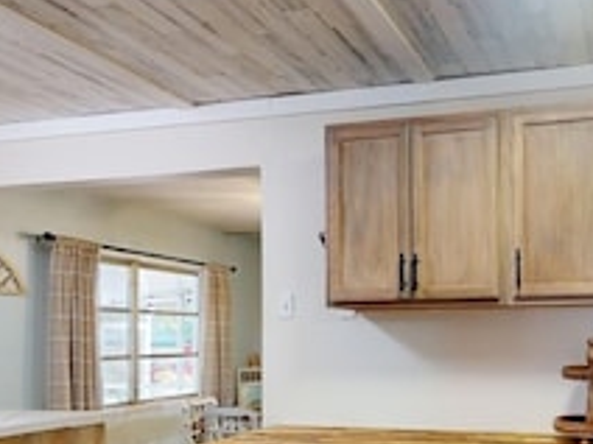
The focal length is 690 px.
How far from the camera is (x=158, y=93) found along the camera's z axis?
3.51 metres

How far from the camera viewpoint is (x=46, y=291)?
554 centimetres

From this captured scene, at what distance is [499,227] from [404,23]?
2.64 ft

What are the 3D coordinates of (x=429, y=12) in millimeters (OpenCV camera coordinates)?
(487, -715, 2509)

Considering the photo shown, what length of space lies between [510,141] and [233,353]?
16.8ft

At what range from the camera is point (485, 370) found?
2.82 metres

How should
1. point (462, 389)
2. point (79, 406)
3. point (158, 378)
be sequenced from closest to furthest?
point (462, 389) → point (79, 406) → point (158, 378)

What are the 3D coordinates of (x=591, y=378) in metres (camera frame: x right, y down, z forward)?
(1.12, 0.59, 2.40)

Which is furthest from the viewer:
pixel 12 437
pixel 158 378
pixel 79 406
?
pixel 158 378

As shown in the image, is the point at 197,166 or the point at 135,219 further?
the point at 135,219

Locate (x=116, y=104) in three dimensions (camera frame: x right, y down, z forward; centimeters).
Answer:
(-78, -52, 373)

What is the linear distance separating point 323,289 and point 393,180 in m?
0.71

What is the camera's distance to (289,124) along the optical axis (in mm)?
3436

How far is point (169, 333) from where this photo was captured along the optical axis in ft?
22.0

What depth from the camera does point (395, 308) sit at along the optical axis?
2.89m

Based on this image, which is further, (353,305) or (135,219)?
(135,219)

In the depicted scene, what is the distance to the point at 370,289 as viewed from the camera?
278 centimetres

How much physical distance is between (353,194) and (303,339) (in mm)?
796

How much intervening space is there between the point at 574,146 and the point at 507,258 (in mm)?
479

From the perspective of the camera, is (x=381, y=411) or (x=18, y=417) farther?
(x=18, y=417)

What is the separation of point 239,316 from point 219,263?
0.72 m

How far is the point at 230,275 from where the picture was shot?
288 inches

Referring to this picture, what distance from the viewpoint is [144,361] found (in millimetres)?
6332
